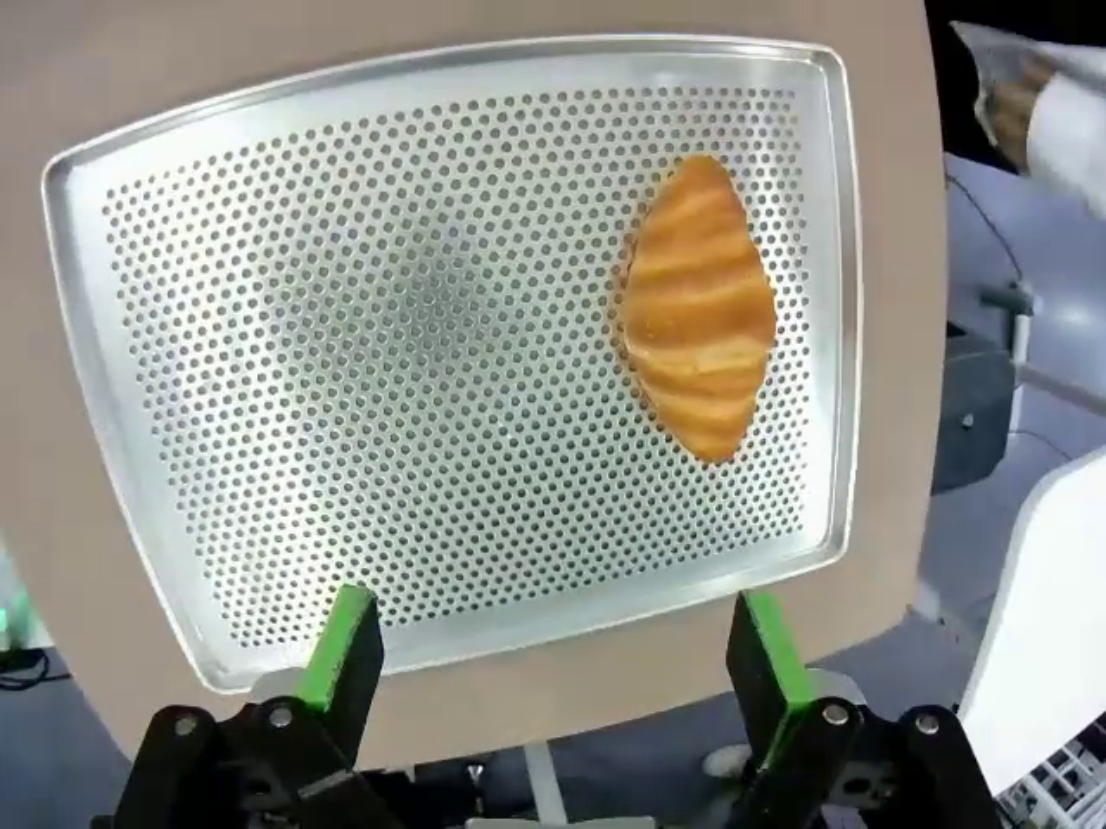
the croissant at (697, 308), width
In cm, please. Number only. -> 7
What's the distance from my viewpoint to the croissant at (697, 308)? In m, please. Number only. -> 0.26
